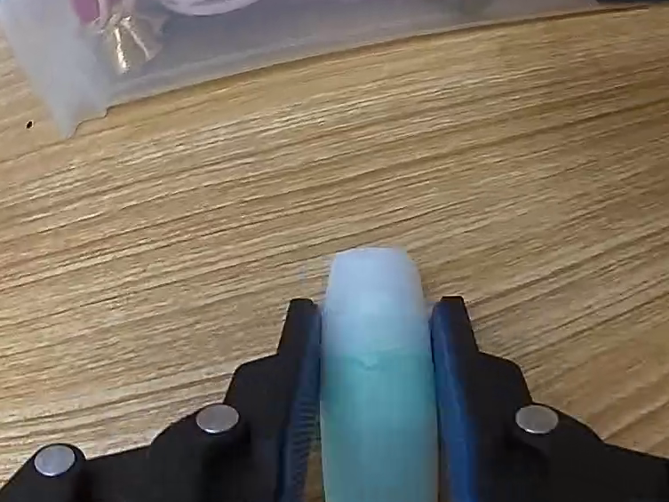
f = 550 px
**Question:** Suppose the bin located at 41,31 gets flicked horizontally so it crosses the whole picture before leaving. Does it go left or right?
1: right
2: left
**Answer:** 1

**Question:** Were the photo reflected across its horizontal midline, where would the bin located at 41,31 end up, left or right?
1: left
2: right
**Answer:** 1

